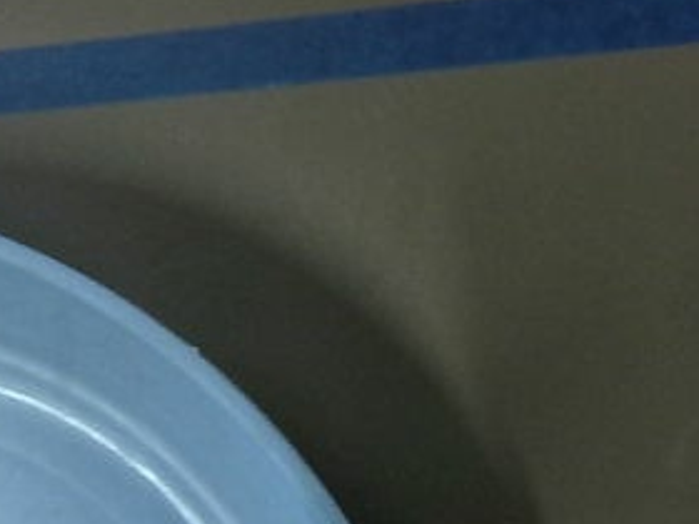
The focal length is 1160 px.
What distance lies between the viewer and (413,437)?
18.2 cm

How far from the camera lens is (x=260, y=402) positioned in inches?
7.29

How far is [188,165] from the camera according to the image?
0.18 metres

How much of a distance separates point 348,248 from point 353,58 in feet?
0.09

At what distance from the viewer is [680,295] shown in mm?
174

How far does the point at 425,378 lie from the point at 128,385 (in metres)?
0.05

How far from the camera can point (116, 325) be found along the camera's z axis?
0.572ft

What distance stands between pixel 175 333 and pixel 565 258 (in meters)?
0.06

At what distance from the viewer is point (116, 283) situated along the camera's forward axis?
18.8 centimetres

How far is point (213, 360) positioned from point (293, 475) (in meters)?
0.03

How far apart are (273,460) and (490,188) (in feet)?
0.17

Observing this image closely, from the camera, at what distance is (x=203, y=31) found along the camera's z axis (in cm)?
18.3

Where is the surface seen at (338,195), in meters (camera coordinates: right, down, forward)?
(-0.002, -0.010, 0.181)

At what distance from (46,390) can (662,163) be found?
102 millimetres

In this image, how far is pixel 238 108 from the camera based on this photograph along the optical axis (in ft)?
0.60

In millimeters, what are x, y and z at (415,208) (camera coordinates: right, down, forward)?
(10, -8, 180)

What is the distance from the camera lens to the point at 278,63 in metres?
0.18

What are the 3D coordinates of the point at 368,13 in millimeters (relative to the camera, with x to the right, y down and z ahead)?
(3, -37, 179)
